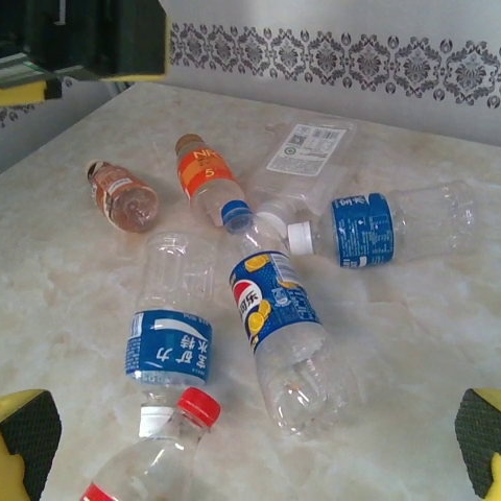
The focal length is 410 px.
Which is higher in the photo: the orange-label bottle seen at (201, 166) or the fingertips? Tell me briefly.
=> In the photo, the orange-label bottle seen at (201, 166) appears higher than the fingertips.
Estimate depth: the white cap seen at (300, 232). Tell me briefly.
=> Close to 14.5 inches.
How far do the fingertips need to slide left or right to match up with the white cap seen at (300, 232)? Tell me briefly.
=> My estimate is 1.5 inches to the right.
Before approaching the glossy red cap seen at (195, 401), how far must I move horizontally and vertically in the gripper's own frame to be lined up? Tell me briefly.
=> You'd move 1.7 inches to the left and 5.5 inches down.
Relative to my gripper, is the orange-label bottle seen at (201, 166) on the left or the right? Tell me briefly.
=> That's left.
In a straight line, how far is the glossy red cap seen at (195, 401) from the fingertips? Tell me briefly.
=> 8.0 inches, roughly.
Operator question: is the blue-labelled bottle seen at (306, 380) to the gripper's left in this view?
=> No
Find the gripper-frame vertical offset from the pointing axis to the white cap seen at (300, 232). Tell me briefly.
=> Go 2.7 inches down.
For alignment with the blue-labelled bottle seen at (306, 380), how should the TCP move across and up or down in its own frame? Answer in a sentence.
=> The gripper should go 1.2 inches to the right and 4.5 inches down.
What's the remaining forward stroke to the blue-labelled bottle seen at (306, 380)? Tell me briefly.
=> That'd be 5.3 inches.
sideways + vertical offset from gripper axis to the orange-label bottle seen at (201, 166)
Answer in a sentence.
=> Move the gripper 2.3 inches to the left and 1.3 inches down.
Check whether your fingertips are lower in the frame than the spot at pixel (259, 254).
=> Yes.
